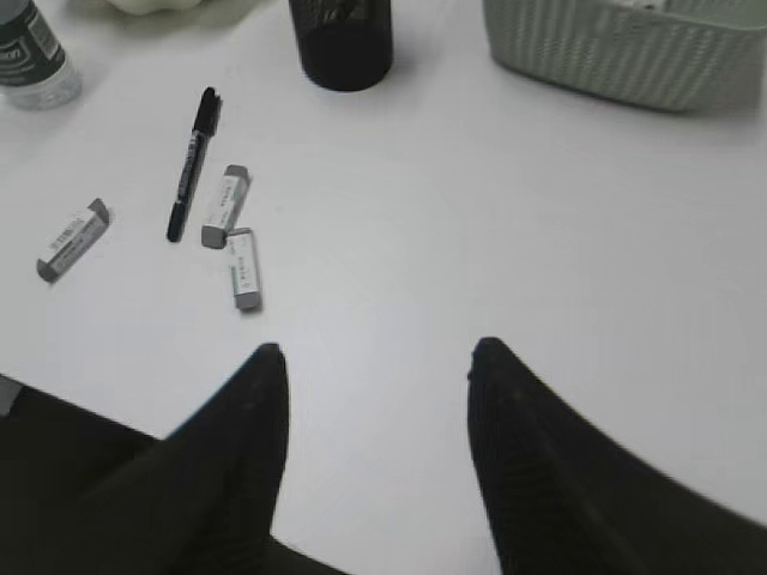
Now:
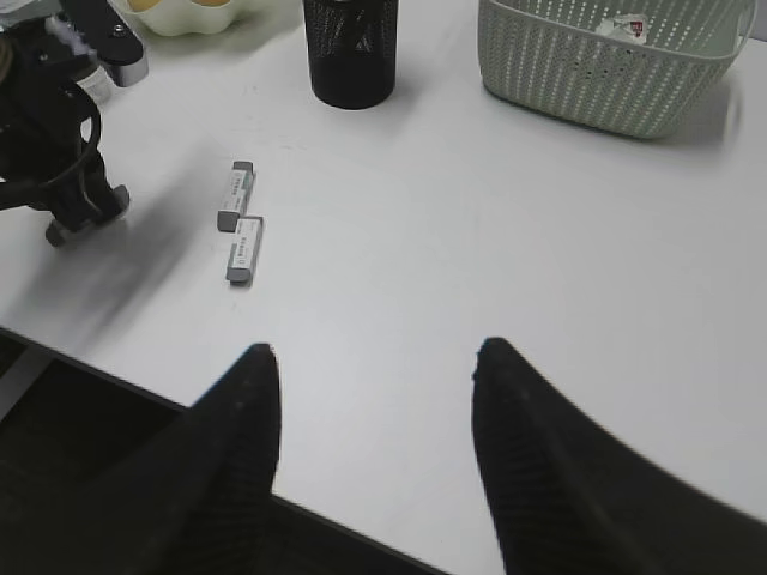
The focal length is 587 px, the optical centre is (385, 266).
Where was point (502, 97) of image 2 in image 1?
[513, 68]
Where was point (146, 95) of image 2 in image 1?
[120, 87]
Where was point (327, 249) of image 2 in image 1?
[331, 264]
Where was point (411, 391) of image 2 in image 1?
[430, 424]
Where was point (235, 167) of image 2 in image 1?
[227, 172]
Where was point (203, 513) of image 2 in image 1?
on the gripper
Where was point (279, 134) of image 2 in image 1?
[270, 127]
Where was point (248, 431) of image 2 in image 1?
on the gripper
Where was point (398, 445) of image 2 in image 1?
[419, 486]
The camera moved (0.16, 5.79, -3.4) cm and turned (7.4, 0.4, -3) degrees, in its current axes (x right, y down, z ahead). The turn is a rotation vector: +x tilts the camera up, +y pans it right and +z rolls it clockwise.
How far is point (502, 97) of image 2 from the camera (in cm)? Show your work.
Match in image 1: (513, 68)
Lens distortion: small
With the camera's turn undone = (513, 68) rotated by (-7.4, -0.4, 3) degrees = (512, 156)
Shift in y = 156 - 97 = 59 px
Pixels from centre = 156 - 266 = -110 px
Depth = (focal length · move down - pixels from centre · move ahead) / shift = (587 · 5.79 - (-110) · (-3.4)) / 59 = (3398.73 - 374) / 59 = 3024.73 / 59 = 51.3 cm
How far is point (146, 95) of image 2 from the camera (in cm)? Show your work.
Match in image 1: (120, 87)
Lens distortion: small
With the camera's turn undone = (120, 87) rotated by (-7.4, -0.4, 3) degrees = (131, 154)
Shift in y = 154 - 95 = 59 px
Pixels from centre = 154 - 266 = -112 px
Depth = (focal length · move down - pixels from centre · move ahead) / shift = (587 · 5.79 - (-112) · (-3.4)) / 59 = (3398.73 - 380.8) / 59 = 3017.93 / 59 = 51.2 cm
